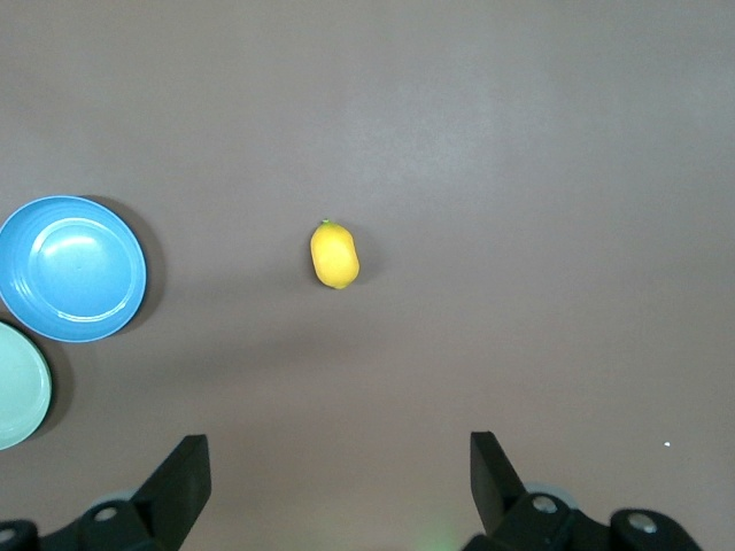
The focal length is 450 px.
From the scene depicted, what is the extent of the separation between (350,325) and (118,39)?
18.91 inches

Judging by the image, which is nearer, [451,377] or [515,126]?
[515,126]

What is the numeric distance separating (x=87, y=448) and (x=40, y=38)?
0.568 m

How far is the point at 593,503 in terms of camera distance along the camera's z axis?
0.699 m

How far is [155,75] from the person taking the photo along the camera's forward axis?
57.1 cm

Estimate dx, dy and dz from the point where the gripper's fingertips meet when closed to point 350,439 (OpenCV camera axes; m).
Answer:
(-0.019, 0.184, 0.503)

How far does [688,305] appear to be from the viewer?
0.646 metres

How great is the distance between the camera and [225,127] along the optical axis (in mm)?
584

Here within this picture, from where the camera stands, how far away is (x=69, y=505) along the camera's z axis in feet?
2.208

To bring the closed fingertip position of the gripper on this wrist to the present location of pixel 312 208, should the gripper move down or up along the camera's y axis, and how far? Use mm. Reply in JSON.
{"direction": "up", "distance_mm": 154}

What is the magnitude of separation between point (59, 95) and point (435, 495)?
2.543 feet

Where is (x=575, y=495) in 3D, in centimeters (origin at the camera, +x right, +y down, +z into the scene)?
(32.5, 34.5, 69.6)

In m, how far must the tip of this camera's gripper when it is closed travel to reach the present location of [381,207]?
0.472

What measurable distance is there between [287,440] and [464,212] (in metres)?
0.422

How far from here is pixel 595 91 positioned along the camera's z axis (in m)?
0.590

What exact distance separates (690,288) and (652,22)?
0.370 meters

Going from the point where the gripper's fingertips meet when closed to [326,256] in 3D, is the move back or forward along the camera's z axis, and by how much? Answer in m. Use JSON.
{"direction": "forward", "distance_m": 0.399}

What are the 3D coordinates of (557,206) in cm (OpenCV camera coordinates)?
(26.0, -9.9, 61.5)

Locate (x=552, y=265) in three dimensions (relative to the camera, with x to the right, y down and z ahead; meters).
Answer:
(0.259, -0.016, 0.630)

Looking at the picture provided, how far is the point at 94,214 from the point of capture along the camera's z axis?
1.936ft

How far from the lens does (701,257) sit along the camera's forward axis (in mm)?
634

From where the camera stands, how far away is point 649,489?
2.287 feet

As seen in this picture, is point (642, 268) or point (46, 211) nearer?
point (46, 211)

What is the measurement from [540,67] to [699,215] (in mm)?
310
